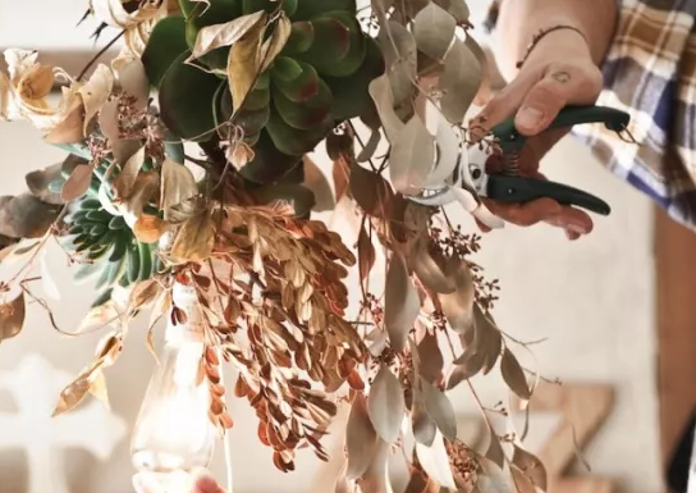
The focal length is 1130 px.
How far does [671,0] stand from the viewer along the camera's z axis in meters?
1.13

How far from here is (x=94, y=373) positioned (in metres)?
0.64

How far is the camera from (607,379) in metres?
2.40

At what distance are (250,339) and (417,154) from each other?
0.14 meters

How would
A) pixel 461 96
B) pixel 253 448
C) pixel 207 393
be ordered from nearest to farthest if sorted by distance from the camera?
pixel 461 96 → pixel 207 393 → pixel 253 448

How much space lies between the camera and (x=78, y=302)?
2.42 m

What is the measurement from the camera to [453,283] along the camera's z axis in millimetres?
575

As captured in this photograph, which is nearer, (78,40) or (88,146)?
(88,146)

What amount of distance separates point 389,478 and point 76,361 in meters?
1.83

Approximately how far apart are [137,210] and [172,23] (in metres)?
0.09

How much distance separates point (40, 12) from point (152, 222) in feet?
6.14

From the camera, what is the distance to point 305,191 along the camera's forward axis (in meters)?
0.58

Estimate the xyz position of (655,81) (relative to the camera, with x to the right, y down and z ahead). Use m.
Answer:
(0.30, -0.16, 1.13)

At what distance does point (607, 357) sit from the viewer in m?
2.41

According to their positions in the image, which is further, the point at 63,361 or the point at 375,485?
the point at 63,361

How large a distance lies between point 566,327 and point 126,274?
1.89m

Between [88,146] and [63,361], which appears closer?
[88,146]

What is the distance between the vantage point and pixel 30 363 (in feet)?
7.60

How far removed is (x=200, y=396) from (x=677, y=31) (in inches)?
27.3

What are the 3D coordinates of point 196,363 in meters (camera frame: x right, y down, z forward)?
(-0.09, 0.07, 0.63)

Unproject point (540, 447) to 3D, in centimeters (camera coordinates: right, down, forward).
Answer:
(40, 42, 234)

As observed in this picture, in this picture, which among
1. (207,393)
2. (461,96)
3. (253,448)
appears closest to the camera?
(461,96)

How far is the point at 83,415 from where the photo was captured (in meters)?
2.32
